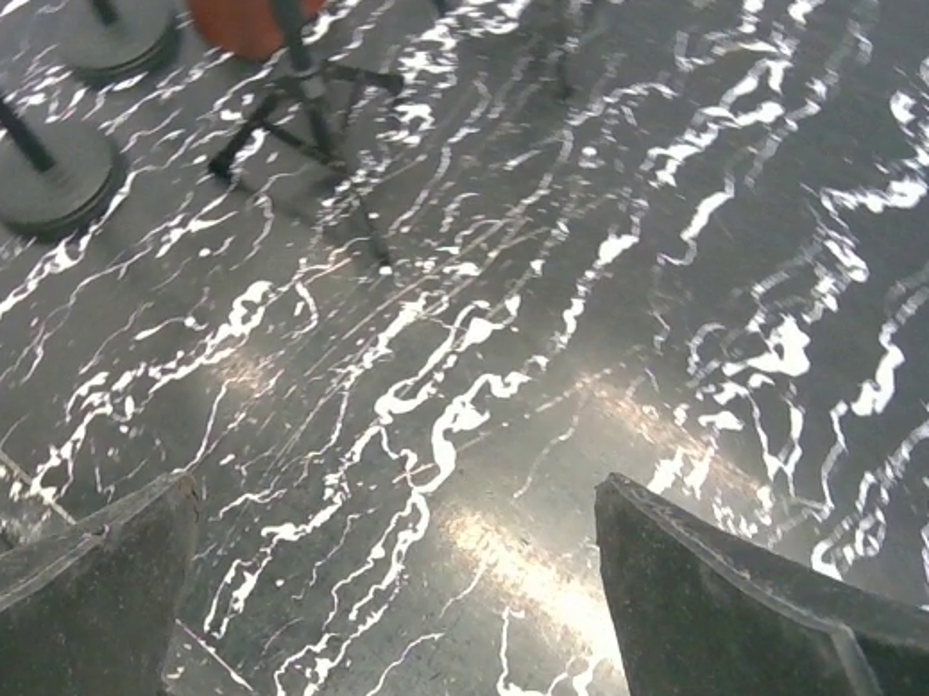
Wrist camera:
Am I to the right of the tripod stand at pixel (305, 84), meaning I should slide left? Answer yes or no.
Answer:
yes
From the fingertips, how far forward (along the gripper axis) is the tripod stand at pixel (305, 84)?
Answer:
about 35.0 cm
